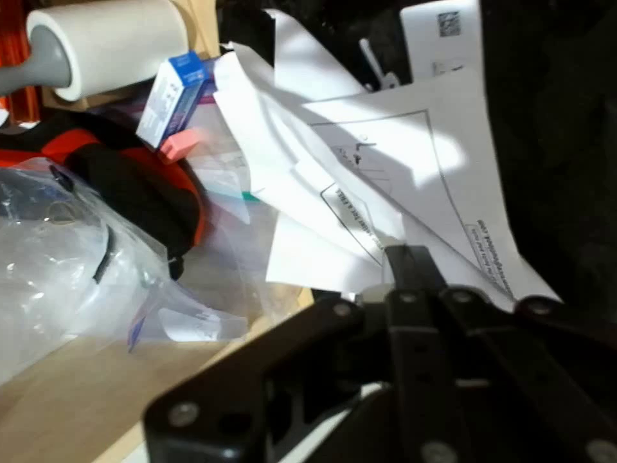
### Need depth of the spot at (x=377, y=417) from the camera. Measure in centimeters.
Roughly 8.7 centimeters.

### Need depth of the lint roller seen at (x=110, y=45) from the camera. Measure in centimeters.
Roughly 36.3 centimeters.

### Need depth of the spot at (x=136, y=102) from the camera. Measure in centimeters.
Roughly 48.3 centimeters.

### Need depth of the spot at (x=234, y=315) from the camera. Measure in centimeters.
Roughly 47.8 centimeters.

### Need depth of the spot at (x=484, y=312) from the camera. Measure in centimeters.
Roughly 12.0 centimeters.

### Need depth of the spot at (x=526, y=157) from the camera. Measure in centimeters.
Roughly 27.0 centimeters.

